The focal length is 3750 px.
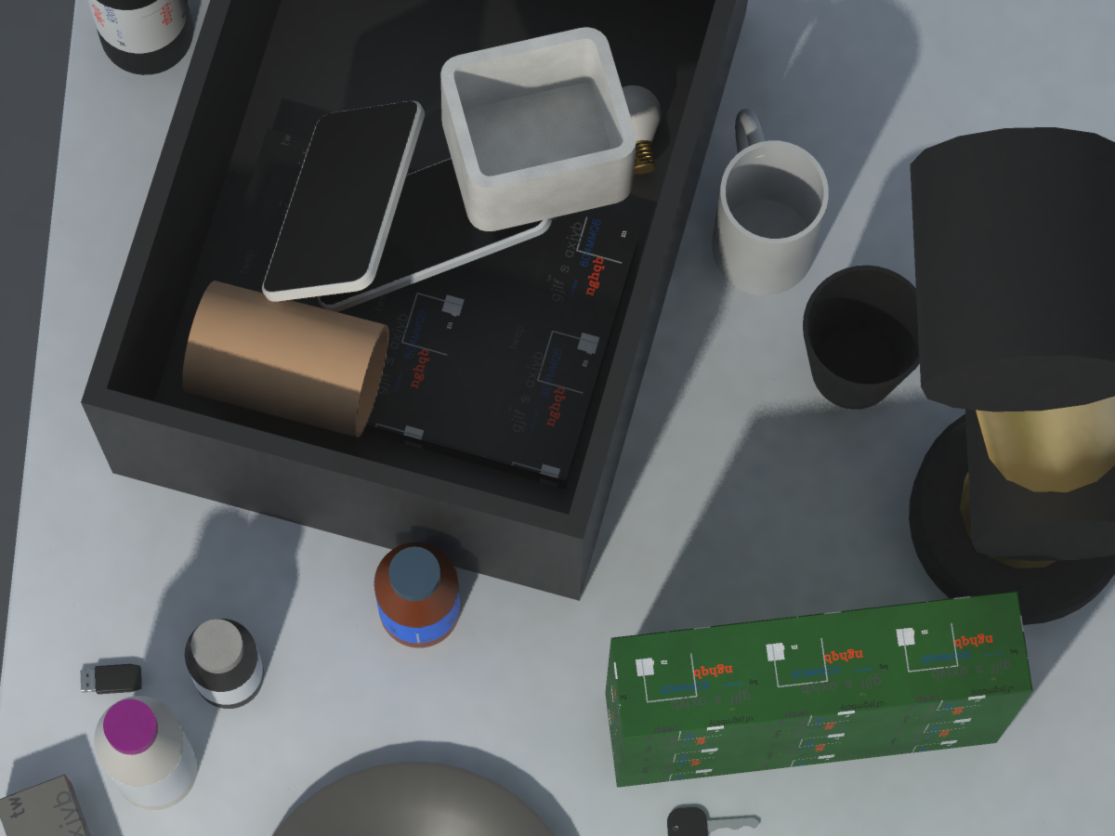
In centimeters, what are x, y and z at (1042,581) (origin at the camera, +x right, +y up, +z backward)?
(29.4, -9.9, -227.4)

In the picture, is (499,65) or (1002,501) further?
(499,65)

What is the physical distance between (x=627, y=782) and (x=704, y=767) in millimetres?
51

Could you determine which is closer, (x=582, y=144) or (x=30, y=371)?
(x=582, y=144)

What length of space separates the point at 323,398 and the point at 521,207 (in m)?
0.164

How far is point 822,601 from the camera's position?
2306mm

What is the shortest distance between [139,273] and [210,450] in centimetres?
11.1

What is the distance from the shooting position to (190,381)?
222.5 centimetres

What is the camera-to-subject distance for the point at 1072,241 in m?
1.764

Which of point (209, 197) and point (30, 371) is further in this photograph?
point (30, 371)

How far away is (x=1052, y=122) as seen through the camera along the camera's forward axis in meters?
2.386

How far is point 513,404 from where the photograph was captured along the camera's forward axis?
90.91 inches

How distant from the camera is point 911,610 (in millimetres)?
2128

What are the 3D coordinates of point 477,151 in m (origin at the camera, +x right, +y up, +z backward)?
(-0.049, 0.161, -2.268)

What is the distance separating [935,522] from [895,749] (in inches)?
5.53

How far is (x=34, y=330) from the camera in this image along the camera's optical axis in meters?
3.047

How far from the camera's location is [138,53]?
235.2 centimetres
